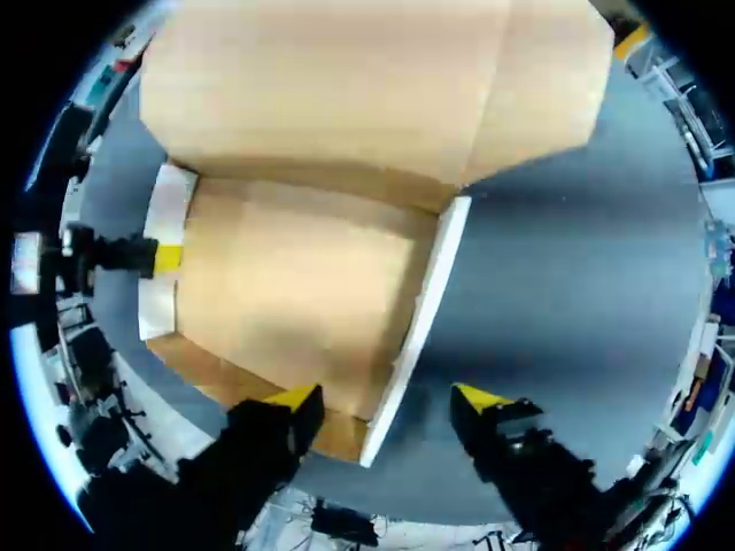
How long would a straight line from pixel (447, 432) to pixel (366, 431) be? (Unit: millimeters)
~59 mm
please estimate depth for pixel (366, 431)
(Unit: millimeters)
Around 140 mm.
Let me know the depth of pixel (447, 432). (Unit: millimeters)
151 mm.
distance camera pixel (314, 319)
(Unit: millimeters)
I'd estimate 143 mm.
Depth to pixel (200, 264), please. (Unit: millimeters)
I'd say 143 mm.
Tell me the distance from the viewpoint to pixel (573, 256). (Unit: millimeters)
Its depth is about 130 mm.
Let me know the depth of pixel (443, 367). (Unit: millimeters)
About 145 mm from the camera.
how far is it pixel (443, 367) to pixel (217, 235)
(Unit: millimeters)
Looks like 181 mm.
